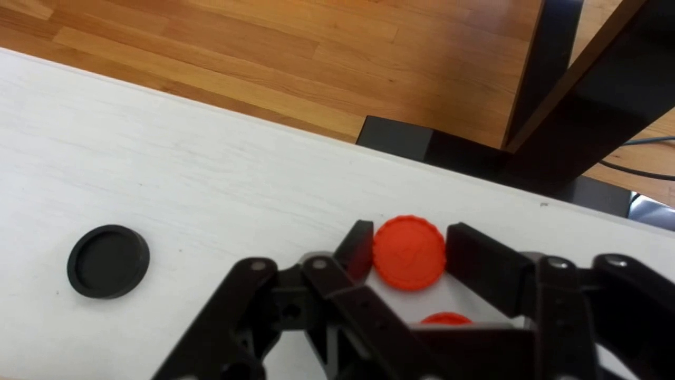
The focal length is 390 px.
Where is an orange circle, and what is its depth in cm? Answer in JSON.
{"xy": [409, 253], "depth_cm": 16.2}
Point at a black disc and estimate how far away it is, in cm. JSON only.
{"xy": [108, 261], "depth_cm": 16.4}
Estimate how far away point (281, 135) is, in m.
0.188
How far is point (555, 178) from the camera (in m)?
0.627
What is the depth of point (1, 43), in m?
1.050
